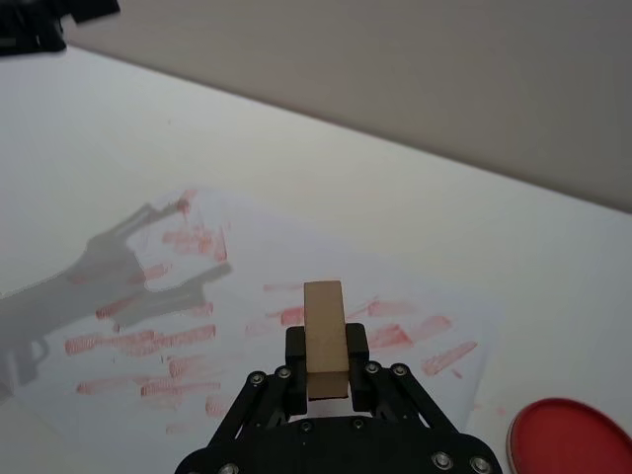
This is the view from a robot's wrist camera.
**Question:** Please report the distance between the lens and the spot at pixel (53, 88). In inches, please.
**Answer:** Approx. 19.6 inches.

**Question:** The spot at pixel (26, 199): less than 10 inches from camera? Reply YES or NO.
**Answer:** NO.

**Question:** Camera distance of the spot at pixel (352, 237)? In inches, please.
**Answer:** Approx. 13.6 inches.

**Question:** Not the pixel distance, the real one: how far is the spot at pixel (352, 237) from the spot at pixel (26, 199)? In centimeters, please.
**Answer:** Approx. 32.6 centimeters.

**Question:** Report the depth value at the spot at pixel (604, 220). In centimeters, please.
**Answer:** Approx. 36.0 centimeters.

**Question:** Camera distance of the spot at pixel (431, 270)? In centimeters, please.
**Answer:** Approx. 33.4 centimeters.

